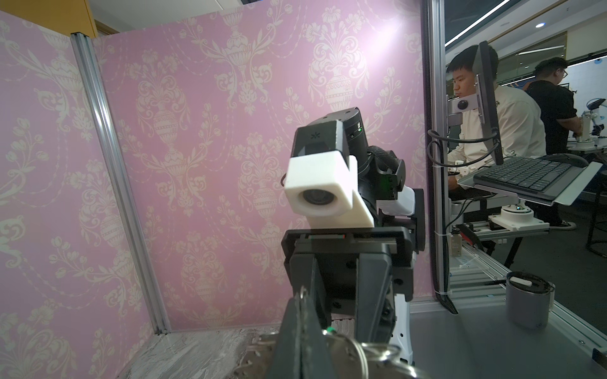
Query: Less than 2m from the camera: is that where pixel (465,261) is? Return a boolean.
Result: True
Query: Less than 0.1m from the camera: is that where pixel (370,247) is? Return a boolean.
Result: False
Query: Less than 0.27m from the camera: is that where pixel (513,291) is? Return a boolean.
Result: False
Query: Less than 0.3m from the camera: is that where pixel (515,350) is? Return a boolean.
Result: False
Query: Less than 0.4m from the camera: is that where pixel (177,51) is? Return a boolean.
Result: False
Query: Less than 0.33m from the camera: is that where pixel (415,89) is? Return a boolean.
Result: False
